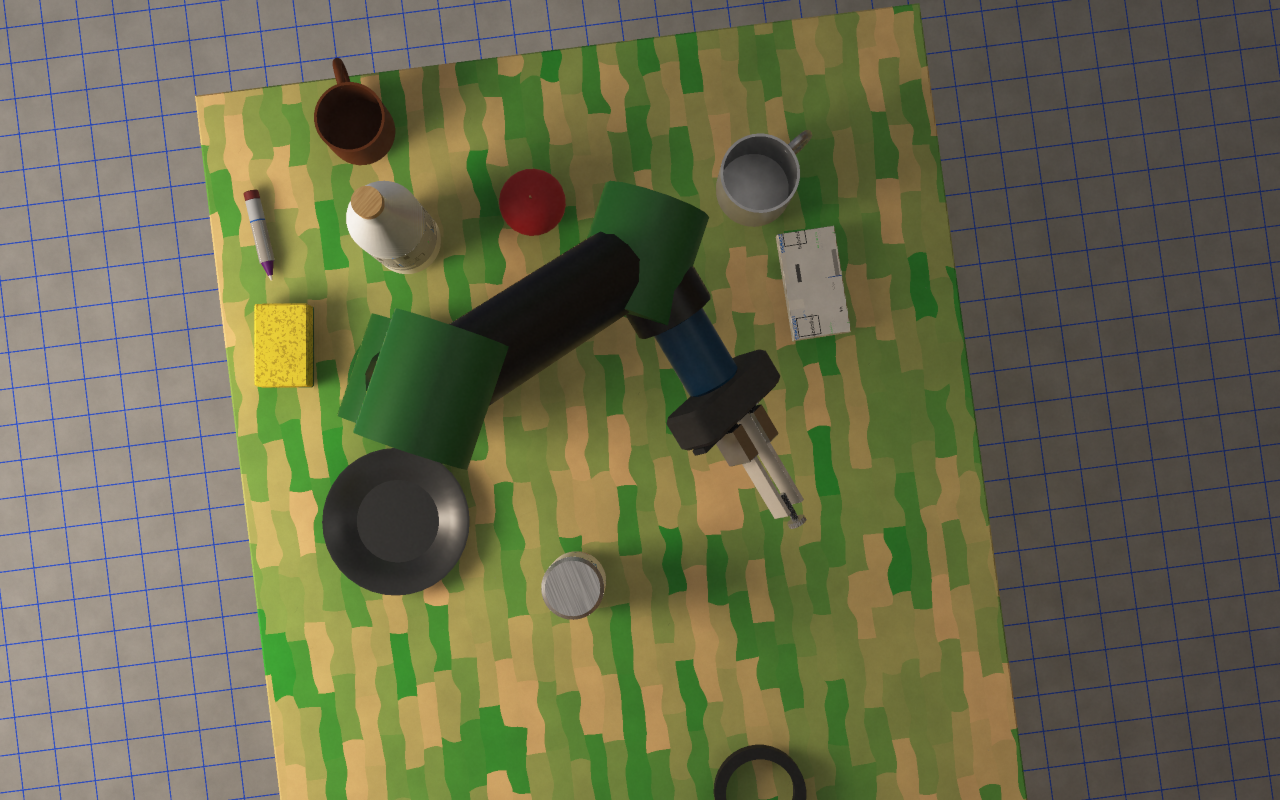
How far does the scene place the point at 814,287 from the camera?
1986mm

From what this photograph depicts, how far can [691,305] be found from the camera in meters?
1.711

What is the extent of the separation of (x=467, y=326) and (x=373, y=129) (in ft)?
1.699

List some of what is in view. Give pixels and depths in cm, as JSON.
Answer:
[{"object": "sponge", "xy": [284, 346], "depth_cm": 196.8}, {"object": "mug", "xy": [759, 178], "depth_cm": 200.9}]

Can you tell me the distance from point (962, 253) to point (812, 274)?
754 millimetres

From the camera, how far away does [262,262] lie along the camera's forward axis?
78.56 inches

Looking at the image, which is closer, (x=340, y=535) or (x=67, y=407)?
(x=340, y=535)

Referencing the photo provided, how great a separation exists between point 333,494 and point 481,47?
954 mm

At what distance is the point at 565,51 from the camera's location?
201.8 centimetres

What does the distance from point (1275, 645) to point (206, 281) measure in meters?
1.679

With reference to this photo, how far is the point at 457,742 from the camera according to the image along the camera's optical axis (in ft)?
6.533

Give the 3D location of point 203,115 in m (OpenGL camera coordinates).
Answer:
(-0.491, 0.320, -2.015)

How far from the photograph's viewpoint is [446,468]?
198.1cm

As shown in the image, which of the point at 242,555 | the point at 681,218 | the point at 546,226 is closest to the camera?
the point at 681,218

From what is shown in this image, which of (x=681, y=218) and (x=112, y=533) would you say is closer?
(x=681, y=218)

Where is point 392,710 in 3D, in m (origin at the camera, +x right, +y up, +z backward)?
(-0.275, -0.345, -1.992)

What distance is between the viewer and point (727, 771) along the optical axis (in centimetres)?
196.6

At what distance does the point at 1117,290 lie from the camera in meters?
2.676
